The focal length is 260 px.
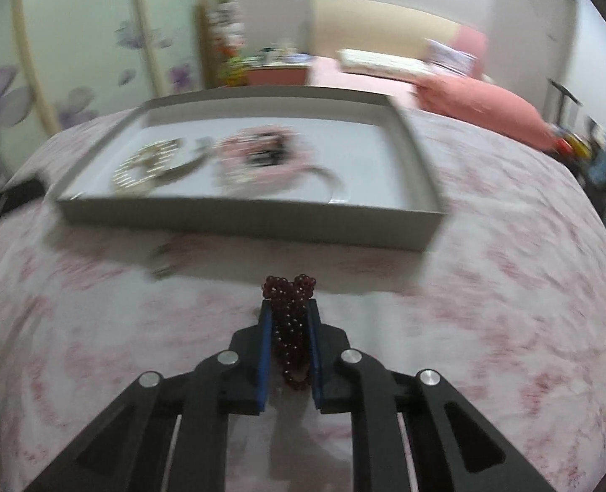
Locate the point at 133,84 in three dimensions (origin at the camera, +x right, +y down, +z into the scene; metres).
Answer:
(-0.910, -0.892, 0.974)

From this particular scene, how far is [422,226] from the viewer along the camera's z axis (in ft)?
0.439

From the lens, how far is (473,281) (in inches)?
5.54

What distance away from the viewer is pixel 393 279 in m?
0.143

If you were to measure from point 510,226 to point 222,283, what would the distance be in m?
0.236

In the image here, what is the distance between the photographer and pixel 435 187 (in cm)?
15.4

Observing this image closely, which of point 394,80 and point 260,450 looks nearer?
point 260,450

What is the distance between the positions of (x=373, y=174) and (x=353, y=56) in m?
1.745

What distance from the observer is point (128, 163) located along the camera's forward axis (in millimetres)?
209

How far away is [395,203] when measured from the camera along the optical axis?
18.2 centimetres

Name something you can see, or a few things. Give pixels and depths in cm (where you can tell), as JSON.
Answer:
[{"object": "pink floral cloth", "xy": [499, 307], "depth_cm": 12.8}, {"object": "pale pearl strand", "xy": [143, 168]}, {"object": "shallow grey tray", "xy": [248, 223], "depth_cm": 14.5}, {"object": "dark red beaded bracelet", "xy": [290, 328]}]

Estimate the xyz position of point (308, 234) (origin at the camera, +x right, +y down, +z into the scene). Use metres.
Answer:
(0.003, -0.007, 0.148)

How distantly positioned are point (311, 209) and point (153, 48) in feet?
5.479

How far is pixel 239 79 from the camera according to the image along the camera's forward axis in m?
1.672

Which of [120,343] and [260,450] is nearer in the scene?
[260,450]

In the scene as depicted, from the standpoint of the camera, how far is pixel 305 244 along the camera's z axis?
0.157 m

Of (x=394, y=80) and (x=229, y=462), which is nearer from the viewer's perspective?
(x=229, y=462)

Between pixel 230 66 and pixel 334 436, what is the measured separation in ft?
7.106
